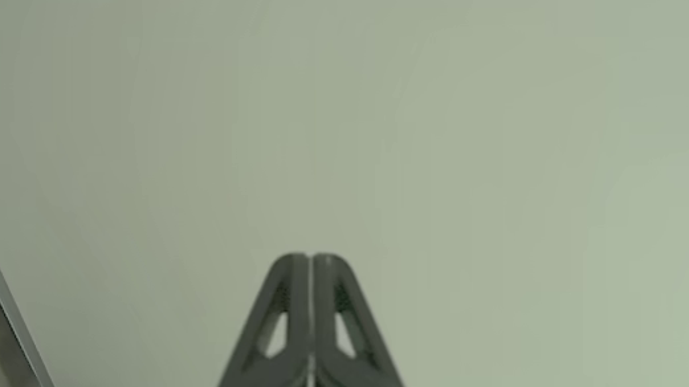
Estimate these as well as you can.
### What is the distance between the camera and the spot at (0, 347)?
Close to 831 millimetres.

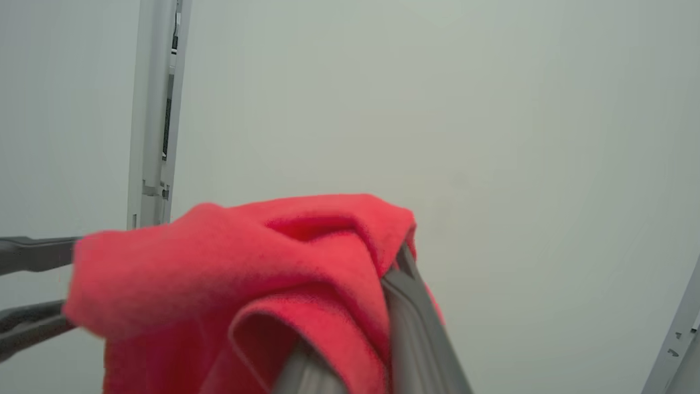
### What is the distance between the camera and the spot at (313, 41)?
Close to 575 millimetres.

